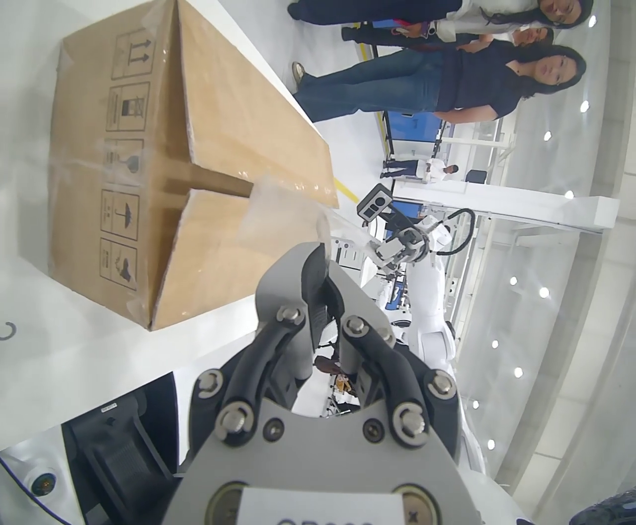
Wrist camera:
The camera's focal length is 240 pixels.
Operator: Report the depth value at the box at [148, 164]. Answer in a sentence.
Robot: It's about 15.6 centimeters away.
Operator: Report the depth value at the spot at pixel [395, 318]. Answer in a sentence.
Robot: It's about 217.3 centimeters away.
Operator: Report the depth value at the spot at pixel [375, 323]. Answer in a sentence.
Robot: It's about 9.1 centimeters away.
